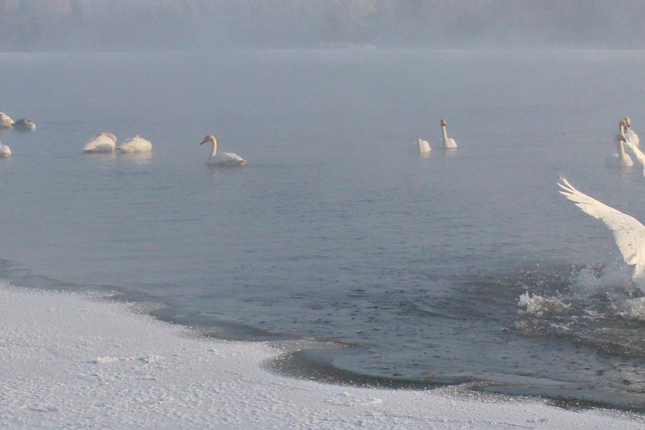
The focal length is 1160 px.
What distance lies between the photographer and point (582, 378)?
23.5ft

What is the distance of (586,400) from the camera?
659 cm

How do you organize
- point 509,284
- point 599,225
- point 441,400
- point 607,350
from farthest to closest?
point 599,225
point 509,284
point 607,350
point 441,400

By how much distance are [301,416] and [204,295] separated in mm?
3796

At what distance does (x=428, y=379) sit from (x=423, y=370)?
0.81 feet

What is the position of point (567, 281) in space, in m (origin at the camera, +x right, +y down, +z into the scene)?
(2.12, 0.57, 10.04)

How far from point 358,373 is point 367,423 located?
1.29m

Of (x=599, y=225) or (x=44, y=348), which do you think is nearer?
(x=44, y=348)

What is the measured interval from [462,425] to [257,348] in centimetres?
205

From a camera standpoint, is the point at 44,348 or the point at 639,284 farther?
the point at 639,284

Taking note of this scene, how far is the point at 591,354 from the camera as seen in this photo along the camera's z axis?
7.77 m

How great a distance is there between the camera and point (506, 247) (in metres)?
11.7

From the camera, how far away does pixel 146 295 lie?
378 inches

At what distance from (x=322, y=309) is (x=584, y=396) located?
2.89 metres

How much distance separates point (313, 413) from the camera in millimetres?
6055

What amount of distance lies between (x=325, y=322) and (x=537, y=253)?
335 cm

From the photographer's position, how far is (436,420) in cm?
599

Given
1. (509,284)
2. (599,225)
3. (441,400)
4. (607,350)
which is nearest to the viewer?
(441,400)

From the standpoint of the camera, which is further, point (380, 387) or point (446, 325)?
point (446, 325)

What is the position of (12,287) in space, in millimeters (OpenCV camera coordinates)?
(-2500, 580, 9521)

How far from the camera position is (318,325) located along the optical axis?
859 cm

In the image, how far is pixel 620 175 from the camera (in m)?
17.8

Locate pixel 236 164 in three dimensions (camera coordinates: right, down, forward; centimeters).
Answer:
(-145, -86, 1959)
